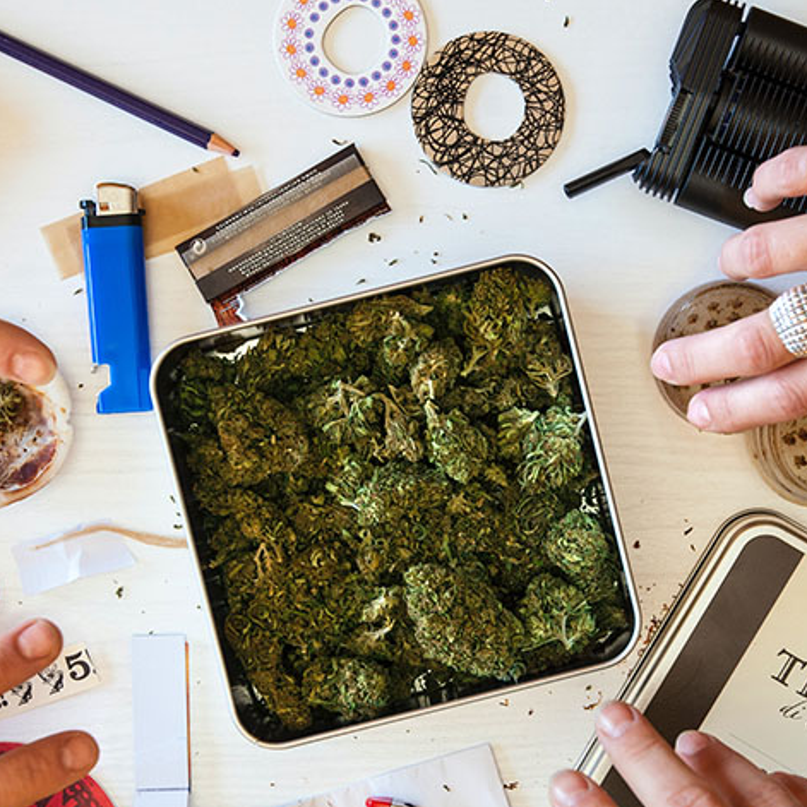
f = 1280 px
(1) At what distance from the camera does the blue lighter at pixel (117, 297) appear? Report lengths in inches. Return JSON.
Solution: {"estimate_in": 18.4}
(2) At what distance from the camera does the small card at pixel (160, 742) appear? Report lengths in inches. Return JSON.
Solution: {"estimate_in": 19.0}
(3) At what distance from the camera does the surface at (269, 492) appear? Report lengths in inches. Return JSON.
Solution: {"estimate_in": 18.0}
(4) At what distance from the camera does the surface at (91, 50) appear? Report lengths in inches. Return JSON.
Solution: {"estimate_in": 18.5}
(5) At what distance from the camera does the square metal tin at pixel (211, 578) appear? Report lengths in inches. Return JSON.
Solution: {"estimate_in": 17.9}
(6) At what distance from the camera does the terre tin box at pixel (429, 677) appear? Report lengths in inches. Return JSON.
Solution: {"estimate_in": 18.3}
